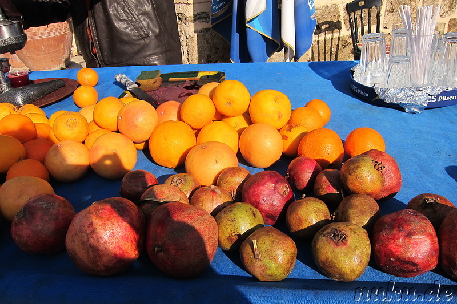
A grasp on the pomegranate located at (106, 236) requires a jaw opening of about 11.6 cm.
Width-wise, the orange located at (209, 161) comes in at 9.1 cm.
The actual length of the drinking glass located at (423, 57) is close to 11.8 cm.
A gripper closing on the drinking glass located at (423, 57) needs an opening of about 6.0 cm.
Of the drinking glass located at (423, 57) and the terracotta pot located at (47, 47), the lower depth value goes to the drinking glass.
